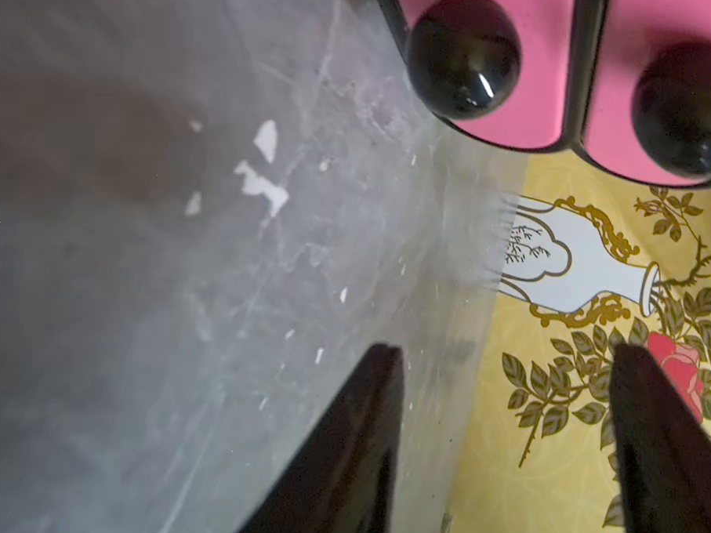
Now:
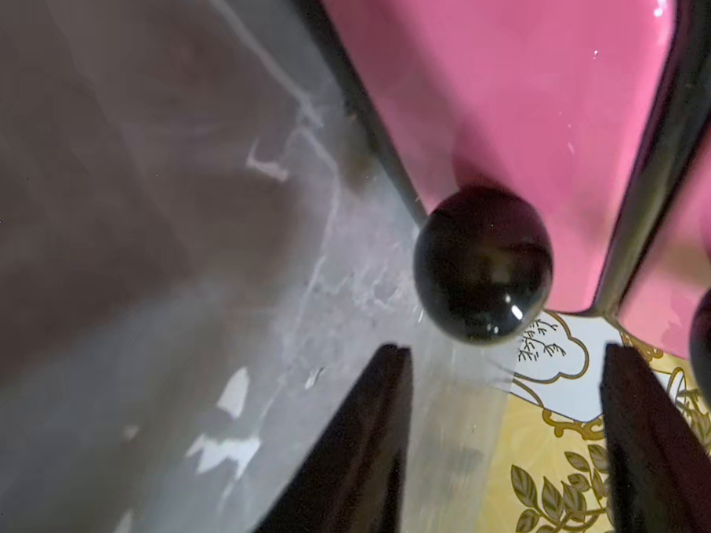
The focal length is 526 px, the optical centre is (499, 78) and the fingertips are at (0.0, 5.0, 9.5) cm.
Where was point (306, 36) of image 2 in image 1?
out of view
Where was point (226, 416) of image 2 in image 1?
[262, 156]
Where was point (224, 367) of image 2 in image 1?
[257, 112]
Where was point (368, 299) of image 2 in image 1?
[368, 118]
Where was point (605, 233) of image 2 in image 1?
[565, 36]
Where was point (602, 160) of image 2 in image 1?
out of view
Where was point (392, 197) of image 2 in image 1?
[382, 28]
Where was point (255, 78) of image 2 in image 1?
out of view
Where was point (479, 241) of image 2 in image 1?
[458, 32]
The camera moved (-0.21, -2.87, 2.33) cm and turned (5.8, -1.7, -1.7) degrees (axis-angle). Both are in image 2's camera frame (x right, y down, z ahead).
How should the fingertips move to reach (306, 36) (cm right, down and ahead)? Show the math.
Same point in image 1: out of view, so can't triangulate
Depth by eye ≈ 8.9 cm
Right of the camera = (x − centre x) × depth / focal length = (306 − 499) × 8.9 / 526 = -3.3 cm
Down from the camera = (y − centre y) × depth / focal length = (36 − 78) × 8.9 / 526 = -0.7 cm
Offset = (right, down, depth) − fingertips = (-3.3, -0.7, 8.9) − (0.0, 5.0, 9.5) = (-3.3, -5.7, -0.6) cm
Would the fingertips close on that exact spot? no
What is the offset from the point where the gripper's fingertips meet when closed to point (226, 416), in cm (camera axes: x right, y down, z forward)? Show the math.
Same point in image 1: (262, 156)
Lens distortion: small
Without the rotation = (262, 156) rotated by (-5.8, 1.7, 1.7) degrees = (273, 203)
Shift in y = 203 − 416 = -213 px
Pixels from centre = 203 − 78 = 125 px
Depth = (focal length × move down − pixels from centre × move ahead) / shift = (526 × (-2.87) − 125 × 2.33) / (-213) = (-1509.62 − 291.25) / (-213) = -1800.87 / (-213) = 8.5 cm
Right of the camera ≈ -4.4 cm
Down from the camera ≈ 5.1 cm
Offset = (right, down, depth) − fingertips = (-4.4, 5.1, 8.5) − (0.0, 5.0, 9.5) = (-4.4, 0.1, -1.0) cm
Would the fingertips close on that exact spot? maybe
